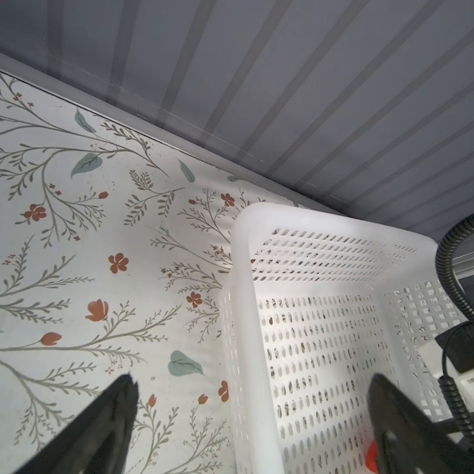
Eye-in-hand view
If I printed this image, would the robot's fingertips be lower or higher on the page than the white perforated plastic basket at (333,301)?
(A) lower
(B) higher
A
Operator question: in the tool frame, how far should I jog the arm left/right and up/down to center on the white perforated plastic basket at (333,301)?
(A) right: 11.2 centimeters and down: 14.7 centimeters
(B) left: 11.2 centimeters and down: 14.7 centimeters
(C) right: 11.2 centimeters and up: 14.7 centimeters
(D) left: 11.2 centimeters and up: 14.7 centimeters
A
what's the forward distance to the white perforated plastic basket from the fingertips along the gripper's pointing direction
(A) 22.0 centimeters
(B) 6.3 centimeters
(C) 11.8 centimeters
A
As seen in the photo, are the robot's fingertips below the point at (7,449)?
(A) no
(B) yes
A
